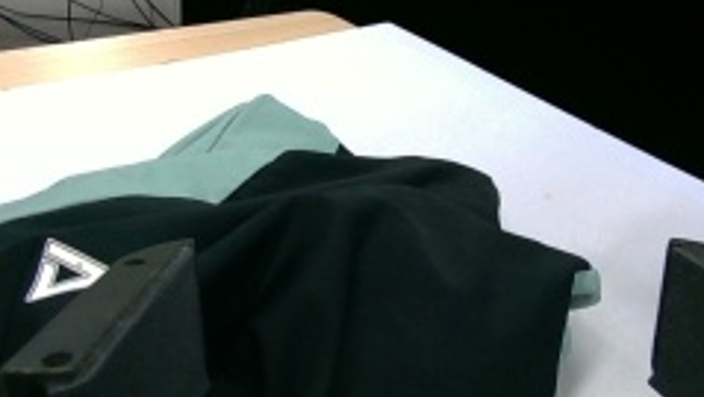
closer to camera: the spot at column 575, row 136 or the small white triangle logo at column 63, row 272?

the small white triangle logo at column 63, row 272

Can you tell if the spot at column 546, row 319 is closer to the camera than the spot at column 667, row 354?

no

The spot at column 16, row 160 — depth?

approx. 15.0 in

What is the distance between the camera and the spot at column 263, row 272?

approx. 7.4 in

